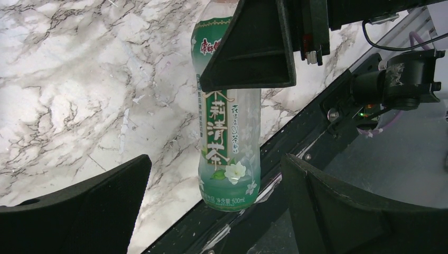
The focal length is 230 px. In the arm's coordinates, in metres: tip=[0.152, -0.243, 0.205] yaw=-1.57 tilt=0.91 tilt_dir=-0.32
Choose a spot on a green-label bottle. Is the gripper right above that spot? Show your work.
Green-label bottle: at (229, 107)
Going straight down, the gripper lands at: (167, 139)
Error right in the picture ≈ 0.028 m
Error up in the picture ≈ 0.037 m
Picture right, in the arm's axes = (cos(yaw), sin(yaw)) = (cos(-1.57), sin(-1.57)) = (0.001, -1.000)
Picture up, in the arm's axes = (-sin(yaw), cos(yaw)) = (1.000, 0.001)
Move = error right * picture right + error up * picture up = 0.028 * (0.001, -1.000) + 0.037 * (1.000, 0.001) = (0.037, -0.028) m
New position = tip + move = (0.152, -0.243) + (0.037, -0.028) = (0.189, -0.271) m
Distance to move = sqrt(0.037^2 + (-0.028)^2) = 0.046 m
Lined up (within 0.02 m)? 0.046 >= 0.02, so no
